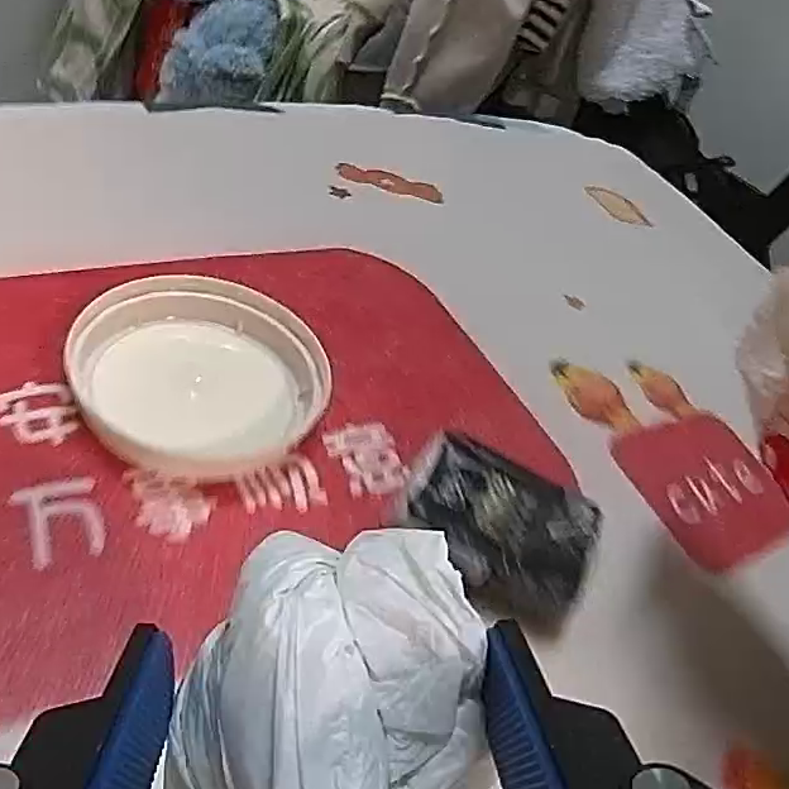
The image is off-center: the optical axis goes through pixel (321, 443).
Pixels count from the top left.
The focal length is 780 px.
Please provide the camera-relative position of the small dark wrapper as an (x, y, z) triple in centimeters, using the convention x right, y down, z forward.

5.8, 3.1, 24.1

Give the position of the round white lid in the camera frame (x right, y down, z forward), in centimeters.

-4.3, -1.7, 27.1

